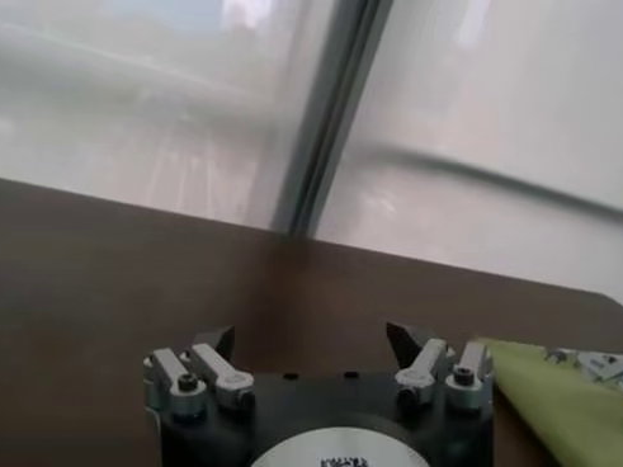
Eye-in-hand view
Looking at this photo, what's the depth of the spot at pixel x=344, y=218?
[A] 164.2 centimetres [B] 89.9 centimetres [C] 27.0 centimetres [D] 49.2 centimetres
[B]
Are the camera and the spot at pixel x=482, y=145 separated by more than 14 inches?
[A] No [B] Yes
[B]
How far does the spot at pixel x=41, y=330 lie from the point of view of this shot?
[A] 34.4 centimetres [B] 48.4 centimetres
[A]
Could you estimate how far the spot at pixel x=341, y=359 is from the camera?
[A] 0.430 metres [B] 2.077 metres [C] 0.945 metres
[A]
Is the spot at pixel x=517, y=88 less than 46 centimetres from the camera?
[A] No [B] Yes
[A]
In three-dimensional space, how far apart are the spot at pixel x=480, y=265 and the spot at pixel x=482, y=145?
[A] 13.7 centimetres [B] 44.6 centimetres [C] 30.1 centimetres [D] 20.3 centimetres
[C]
